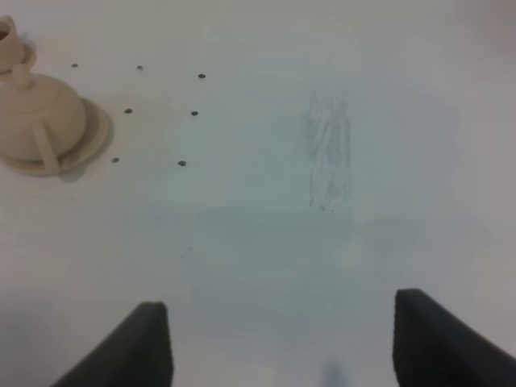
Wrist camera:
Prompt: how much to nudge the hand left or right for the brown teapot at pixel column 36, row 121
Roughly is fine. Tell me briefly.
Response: Close to 0.20 metres left.

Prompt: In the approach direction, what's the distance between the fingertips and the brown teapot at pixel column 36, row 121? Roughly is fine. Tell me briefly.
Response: 0.33 metres in the pointing direction.

